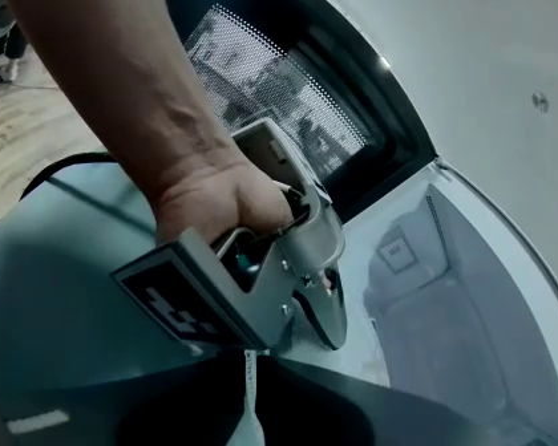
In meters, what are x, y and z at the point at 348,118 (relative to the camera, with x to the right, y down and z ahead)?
(0.076, -0.113, 0.210)

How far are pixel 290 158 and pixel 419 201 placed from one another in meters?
0.210

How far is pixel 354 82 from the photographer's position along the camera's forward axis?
0.185m

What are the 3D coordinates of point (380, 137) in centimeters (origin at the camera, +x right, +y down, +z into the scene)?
(11.3, -9.7, 21.5)

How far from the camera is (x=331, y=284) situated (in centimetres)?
14.0

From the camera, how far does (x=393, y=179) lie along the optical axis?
23.5cm

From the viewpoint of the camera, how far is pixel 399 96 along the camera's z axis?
18.4 cm

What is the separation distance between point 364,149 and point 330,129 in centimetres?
4.5

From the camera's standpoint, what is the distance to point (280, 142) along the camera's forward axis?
127 mm

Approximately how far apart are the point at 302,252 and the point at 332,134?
176 mm

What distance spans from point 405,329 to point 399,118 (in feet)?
1.351

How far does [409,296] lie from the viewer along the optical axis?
0.394m

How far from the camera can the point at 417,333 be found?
354 mm

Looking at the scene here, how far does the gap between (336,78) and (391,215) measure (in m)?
0.173

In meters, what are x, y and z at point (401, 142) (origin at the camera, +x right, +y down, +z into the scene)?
(0.138, -0.093, 0.212)

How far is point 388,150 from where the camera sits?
22.0cm

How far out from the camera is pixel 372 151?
0.738ft

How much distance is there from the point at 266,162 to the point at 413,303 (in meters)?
0.449
